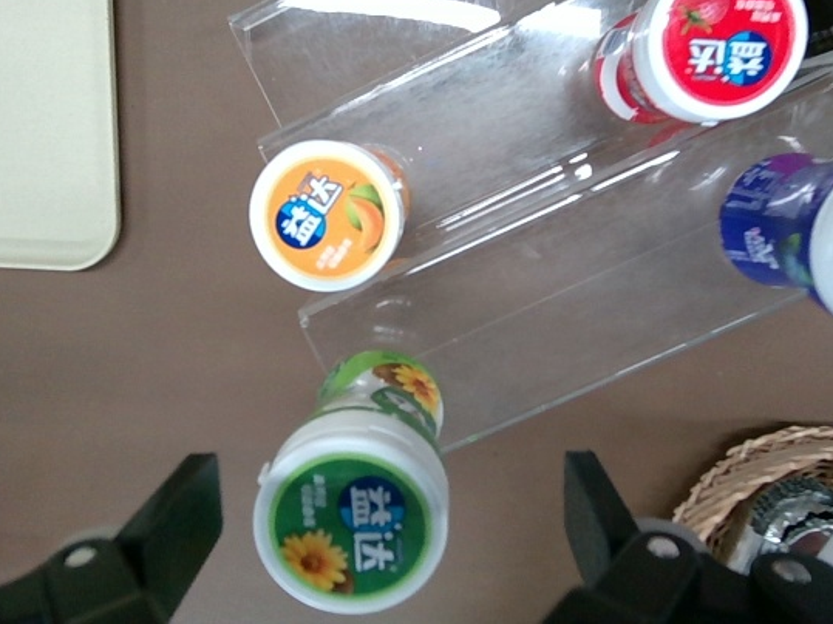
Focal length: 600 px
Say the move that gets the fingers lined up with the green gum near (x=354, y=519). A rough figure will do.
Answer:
Left 1 cm, then down 2 cm
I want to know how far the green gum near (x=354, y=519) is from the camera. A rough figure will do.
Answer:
About 16 cm
